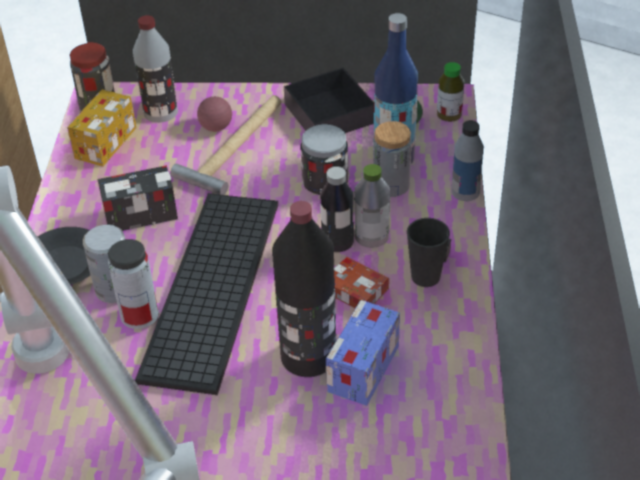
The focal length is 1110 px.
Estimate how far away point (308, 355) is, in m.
1.66
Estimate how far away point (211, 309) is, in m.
1.78
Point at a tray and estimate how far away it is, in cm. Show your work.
Location: (330, 102)
Endpoints: (294, 115), (366, 93)
Apparent size = sqrt((366 - 294)^2 + (115 - 93)^2) = 75 px
Actual size: about 14.6 cm
Depth = focal length * actual size / apparent size = 1110 * 14.6 / 75 = 216.1 cm
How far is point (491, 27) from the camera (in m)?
3.56
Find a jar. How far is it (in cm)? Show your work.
Location: (393, 155)
Endpoints: (392, 121), (392, 196)
Apparent size = 196 - 121 = 75 px
Actual size: about 13.5 cm
Depth = focal length * actual size / apparent size = 1110 * 13.5 / 75 = 199.8 cm
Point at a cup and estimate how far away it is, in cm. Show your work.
Location: (427, 250)
Endpoints: (428, 218), (428, 286)
Apparent size = 286 - 218 = 68 px
Actual size: about 11.2 cm
Depth = focal length * actual size / apparent size = 1110 * 11.2 / 68 = 182.8 cm
